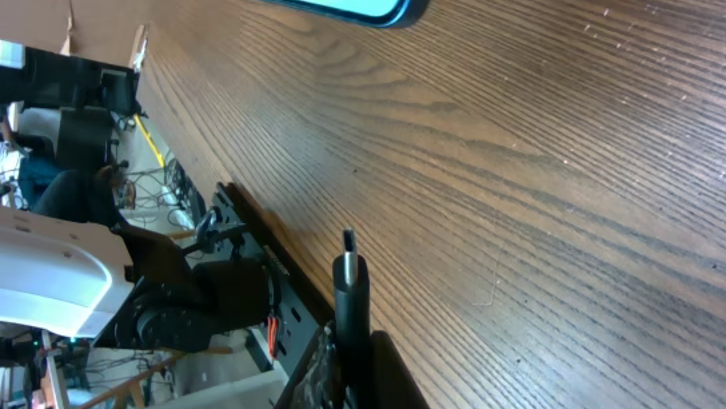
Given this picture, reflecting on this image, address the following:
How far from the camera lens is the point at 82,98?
2.892 m

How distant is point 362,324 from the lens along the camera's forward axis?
3.35 inches

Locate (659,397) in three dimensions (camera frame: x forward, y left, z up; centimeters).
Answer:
(21.0, -14.4, -9.4)

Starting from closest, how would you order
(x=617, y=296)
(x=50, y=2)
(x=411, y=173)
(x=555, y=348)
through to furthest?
(x=617, y=296), (x=555, y=348), (x=411, y=173), (x=50, y=2)

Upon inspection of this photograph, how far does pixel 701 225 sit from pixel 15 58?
1.483 metres

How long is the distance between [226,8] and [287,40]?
0.157m

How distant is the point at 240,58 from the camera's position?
510mm

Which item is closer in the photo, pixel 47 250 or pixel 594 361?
pixel 594 361

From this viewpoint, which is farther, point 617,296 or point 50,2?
point 50,2

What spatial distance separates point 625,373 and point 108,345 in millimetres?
321

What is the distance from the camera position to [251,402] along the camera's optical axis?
203.9cm

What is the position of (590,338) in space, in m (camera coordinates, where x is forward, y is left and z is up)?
(0.233, -0.123, -0.072)

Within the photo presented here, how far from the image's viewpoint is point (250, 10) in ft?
1.622

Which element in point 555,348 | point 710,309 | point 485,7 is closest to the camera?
point 710,309

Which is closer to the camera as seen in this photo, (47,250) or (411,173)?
(47,250)

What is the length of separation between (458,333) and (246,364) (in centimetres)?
210.1

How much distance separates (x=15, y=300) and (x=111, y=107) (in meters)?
3.196

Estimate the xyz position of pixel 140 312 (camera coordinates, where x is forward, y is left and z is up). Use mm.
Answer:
(303, 155, -75)

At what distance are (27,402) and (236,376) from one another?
0.904 meters

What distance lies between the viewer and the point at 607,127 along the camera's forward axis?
0.225 meters

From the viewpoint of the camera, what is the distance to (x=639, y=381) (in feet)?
0.710

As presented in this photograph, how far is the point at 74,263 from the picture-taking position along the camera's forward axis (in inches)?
10.45

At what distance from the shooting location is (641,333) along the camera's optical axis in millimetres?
216
